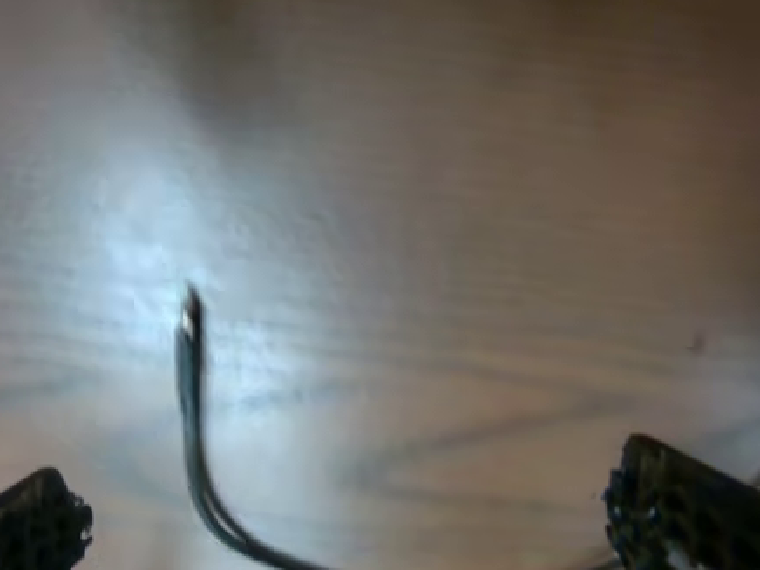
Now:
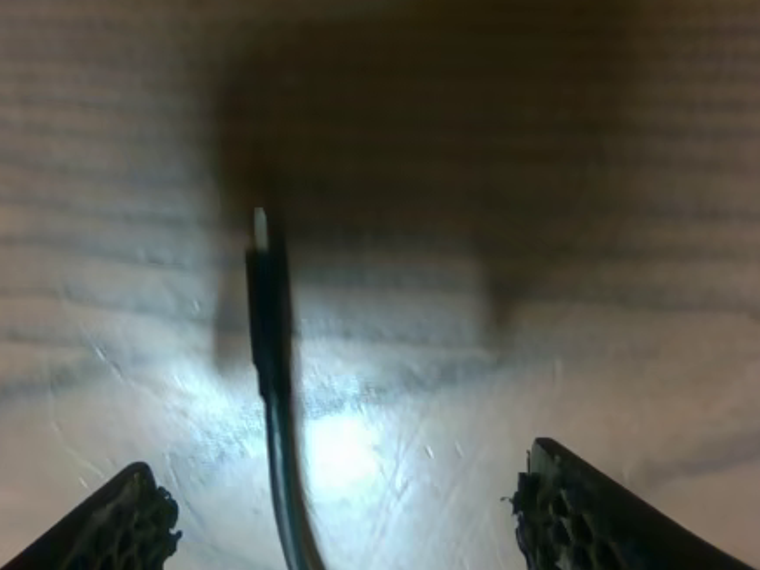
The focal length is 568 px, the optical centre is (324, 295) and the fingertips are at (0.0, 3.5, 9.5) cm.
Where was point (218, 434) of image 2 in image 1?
[156, 418]
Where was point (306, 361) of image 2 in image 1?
[213, 383]
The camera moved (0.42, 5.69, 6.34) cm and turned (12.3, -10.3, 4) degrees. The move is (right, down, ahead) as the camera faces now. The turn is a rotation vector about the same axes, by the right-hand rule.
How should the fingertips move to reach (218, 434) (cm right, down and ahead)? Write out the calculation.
In image 1: (156, 418)
Lens distortion: small
Without the rotation = (156, 418) rotated by (-12.3, 10.3, -4) degrees = (268, 556)
Shift in y = 556 - 434 = 122 px
Pixels from centre = 556 - 295 = 261 px
Depth = (focal length * move down - pixels from centre * move ahead) / shift = (568 * 5.69 - 261 * 6.34) / 122 = (3231.92 - 1654.74) / 122 = 1577.18 / 122 = 12.9 cm
Right of the camera = (x - centre x) * depth / focal length = (218 - 324) * 12.9 / 568 = -2.4 cm
Down from the camera = (y - centre y) * depth / focal length = (434 - 295) * 12.9 / 568 = 3.2 cm
Offset = (right, down, depth) - fingertips = (-2.4, 3.2, 12.9) - (0.0, 3.5, 9.5) = (-2.4, -0.3, 3.4) cm
Between the fingers? no
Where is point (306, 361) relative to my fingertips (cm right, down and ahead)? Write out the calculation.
In image 1: (213, 383)
Lens distortion: small
Without the rotation = (213, 383) rotated by (-12.3, 10.3, -4) degrees = (324, 516)
Shift in y = 516 - 361 = 155 px
Pixels from centre = 516 - 295 = 221 px
Depth = (focal length * move down - pixels from centre * move ahead) / shift = (568 * 5.69 - 221 * 6.34) / 155 = (3231.92 - 1401.14) / 155 = 1830.78 / 155 = 11.8 cm
Right of the camera = (x - centre x) * depth / focal length = (306 - 324) * 11.8 / 568 = -0.4 cm
Down from the camera = (y - centre y) * depth / focal length = (361 - 295) * 11.8 / 568 = 1.4 cm
Offset = (right, down, depth) - fingertips = (-0.4, 1.4, 11.8) - (0.0, 3.5, 9.5) = (-0.4, -2.1, 2.3) cm
Between the fingers? no
